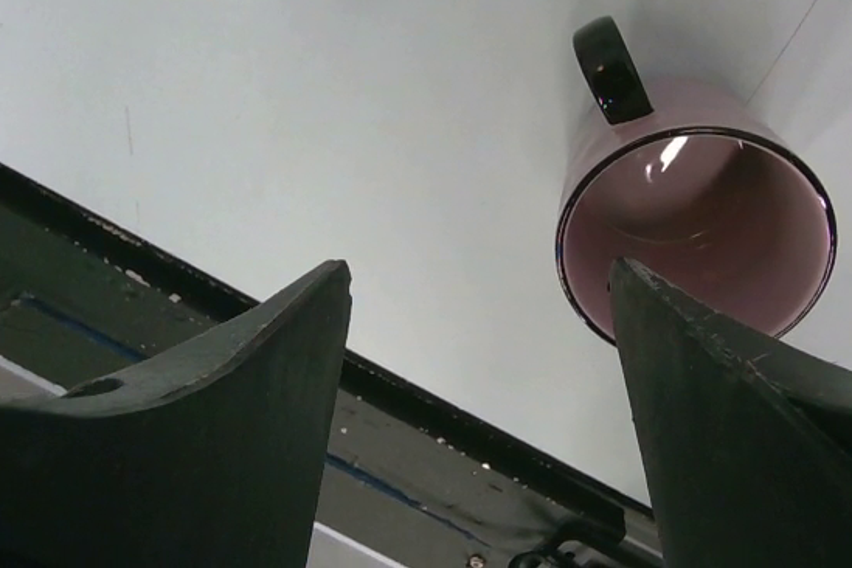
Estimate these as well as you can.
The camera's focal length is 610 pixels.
1. Suppose we store range-from-camera for the mug and the handle. Which gets the maximum of the two ranges, the handle or the mug?
The mug.
2. From the viewpoint of someone looking back toward the camera, is the handle on their left or right?
Left.
3. Calling sorted(objects, key=lambda o: o.y) on pixel coordinates with y pointing down, which is last, the mug or the handle?
The mug.
4. If an editor dragged the two together until they overlapped, respecting occlusion by depth, which of the mug or the handle would stay fully visible?
The handle.
5. If the items were numbered upward starting from the bottom of the picture, which of the mug or the handle gets the smaller number?
The mug.
